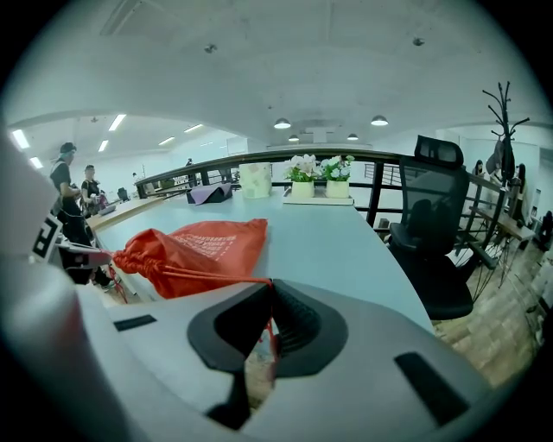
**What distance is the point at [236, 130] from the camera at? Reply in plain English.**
The estimated depth of the point at [236, 130] from the camera is 137.0 inches.

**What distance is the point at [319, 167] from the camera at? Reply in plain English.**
The estimated depth of the point at [319, 167] from the camera is 19.4 inches.

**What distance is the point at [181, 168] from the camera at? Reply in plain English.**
The estimated depth of the point at [181, 168] from the camera is 42.9 inches.

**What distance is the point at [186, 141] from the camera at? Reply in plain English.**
The estimated depth of the point at [186, 141] from the camera is 185.3 inches.

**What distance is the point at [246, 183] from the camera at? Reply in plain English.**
The estimated depth of the point at [246, 183] from the camera is 26.2 inches.

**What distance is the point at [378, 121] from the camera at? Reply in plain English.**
The estimated depth of the point at [378, 121] from the camera is 103.7 inches.

